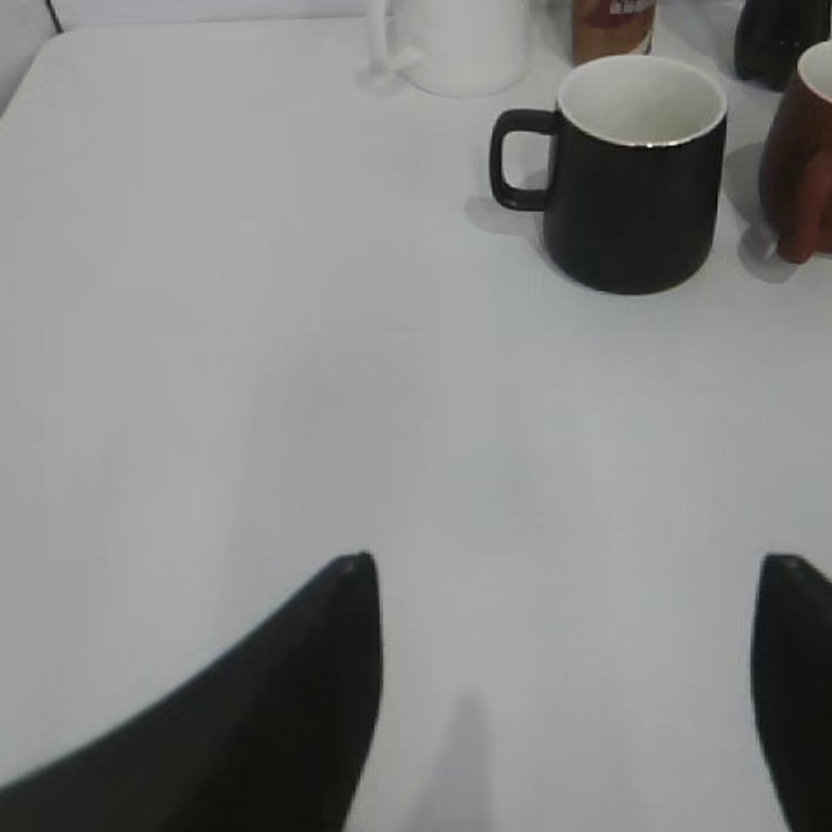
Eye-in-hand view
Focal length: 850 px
range to the cup at x=635, y=125 from gripper tips (inches): 14
